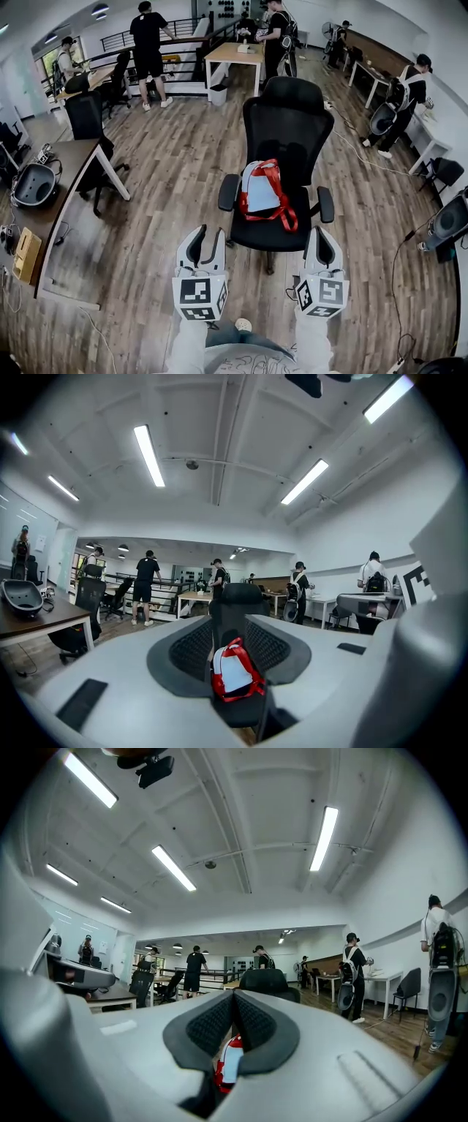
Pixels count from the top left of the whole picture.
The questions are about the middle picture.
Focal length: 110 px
What's the camera's distance to the surface at (248, 544)?
3.06 m
The surface at (286, 551) or the surface at (140, 577), farther from camera?
the surface at (286, 551)
Is it the surface at (130, 547) or the surface at (222, 638) that's farther from the camera?
the surface at (130, 547)
Estimate the extra distance from the camera to the surface at (132, 570) compared with the surface at (169, 499).
1.96 m
I need the actual distance from the surface at (140, 577) to the surface at (222, 638), not the on-screen one.
2.35 m
